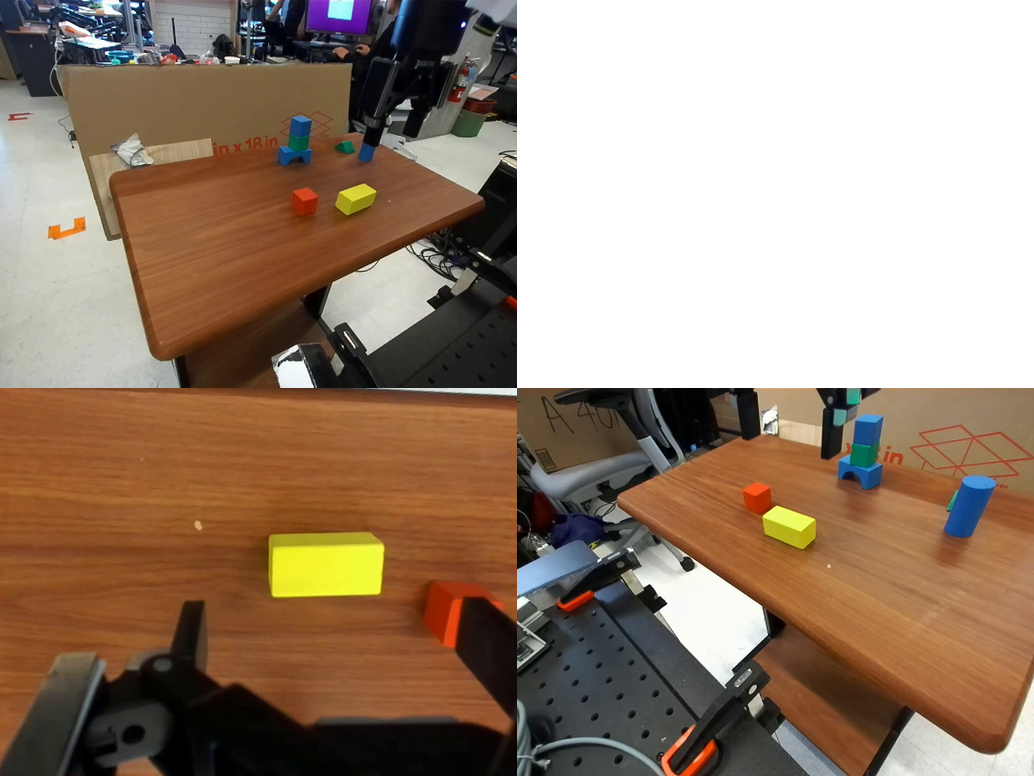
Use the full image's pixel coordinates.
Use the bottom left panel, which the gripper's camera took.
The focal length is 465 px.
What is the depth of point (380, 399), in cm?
25.7
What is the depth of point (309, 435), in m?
0.259
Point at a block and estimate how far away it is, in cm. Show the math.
Position in the image: (325, 567)
Opposite edges: (268, 566), (383, 563)
Size in pixels = √((383 − 268)² + (566 − 563)²) = 115 px
True size ≈ 6.2 cm
Depth = focal length × true size / size in pixels = 465 × 6.2 / 115 = 25.1 cm
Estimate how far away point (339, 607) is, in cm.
29.1
